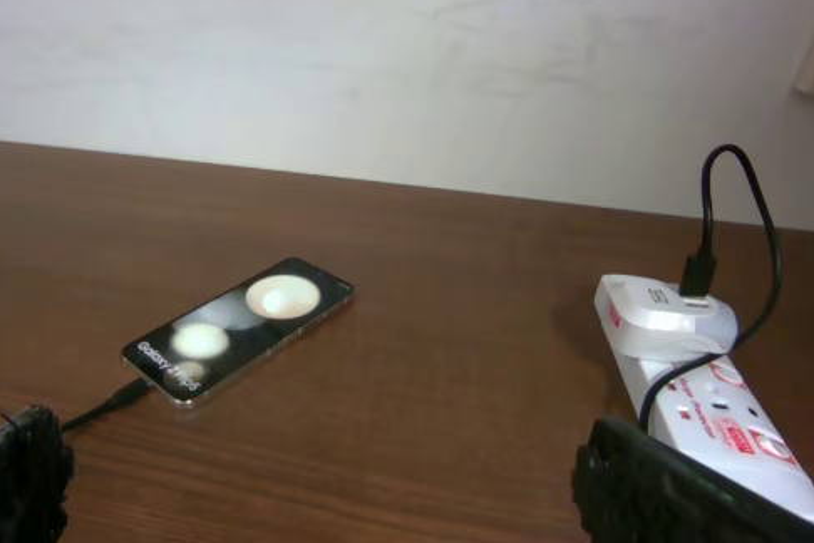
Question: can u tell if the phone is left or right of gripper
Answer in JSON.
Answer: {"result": "left"}

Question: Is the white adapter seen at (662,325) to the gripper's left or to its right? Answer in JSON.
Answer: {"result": "right"}

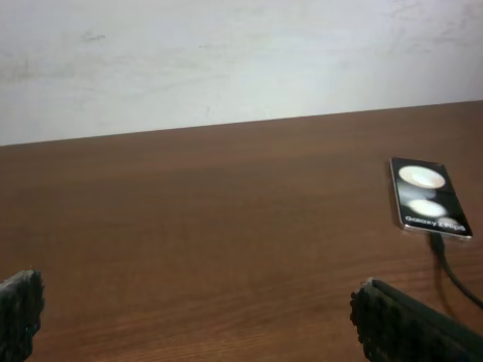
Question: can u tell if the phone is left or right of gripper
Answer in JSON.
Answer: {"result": "right"}

